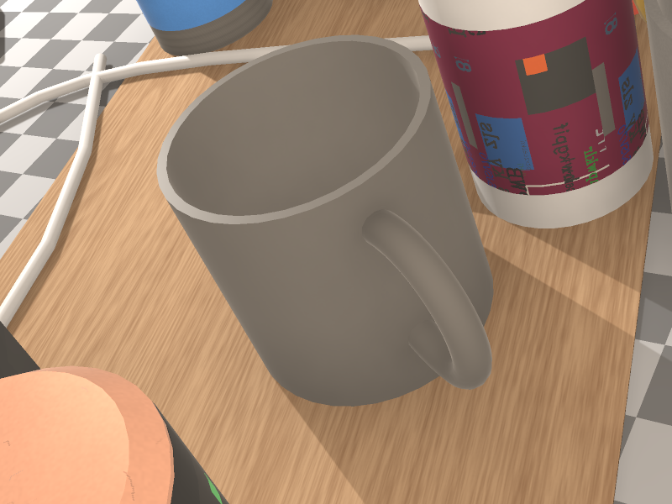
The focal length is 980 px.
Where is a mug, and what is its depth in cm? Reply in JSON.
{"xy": [328, 244], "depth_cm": 24.9}
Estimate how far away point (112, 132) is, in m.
0.455
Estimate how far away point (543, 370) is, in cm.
28.1
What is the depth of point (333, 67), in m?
0.300
